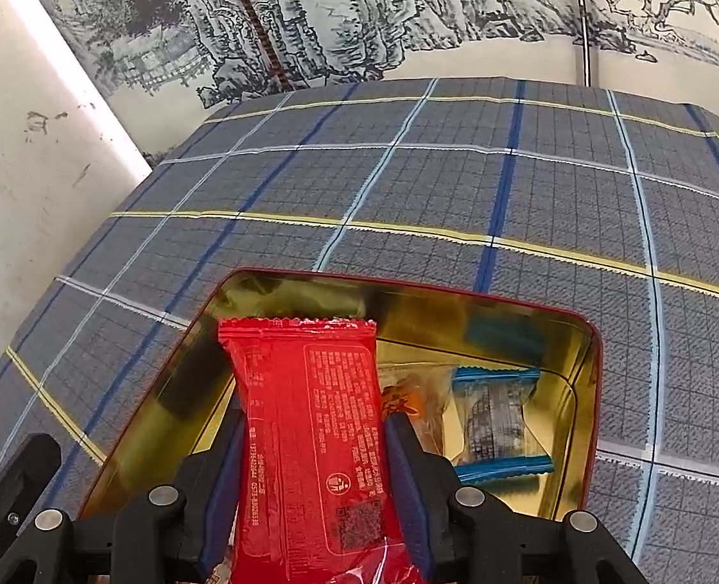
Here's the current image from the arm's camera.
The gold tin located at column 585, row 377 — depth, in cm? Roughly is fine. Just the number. 14
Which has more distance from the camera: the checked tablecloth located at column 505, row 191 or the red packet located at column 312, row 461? checked tablecloth
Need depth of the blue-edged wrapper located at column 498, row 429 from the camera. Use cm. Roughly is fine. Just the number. 14
